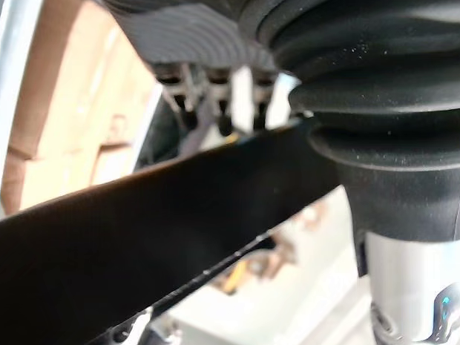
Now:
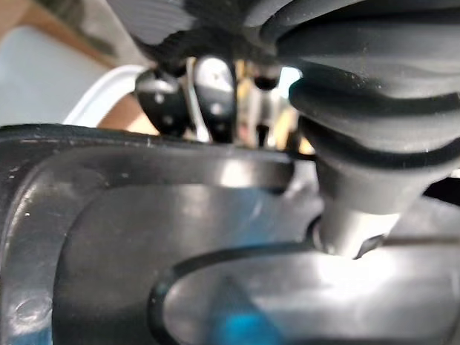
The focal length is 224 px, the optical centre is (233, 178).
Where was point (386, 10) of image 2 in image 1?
on the gripper
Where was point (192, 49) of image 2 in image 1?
moved
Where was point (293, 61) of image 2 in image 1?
on the gripper
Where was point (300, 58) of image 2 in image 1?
on the gripper
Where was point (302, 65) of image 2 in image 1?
on the gripper
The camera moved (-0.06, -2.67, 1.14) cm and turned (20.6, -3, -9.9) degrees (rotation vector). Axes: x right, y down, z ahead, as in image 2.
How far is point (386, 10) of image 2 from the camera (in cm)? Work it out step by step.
Match in image 1: it moves with the camera, so can't triangulate
Depth ≈ 4.6 cm
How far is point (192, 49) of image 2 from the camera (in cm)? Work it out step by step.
Match in image 1: it moved, so can't triangulate
Depth ≈ 8.7 cm
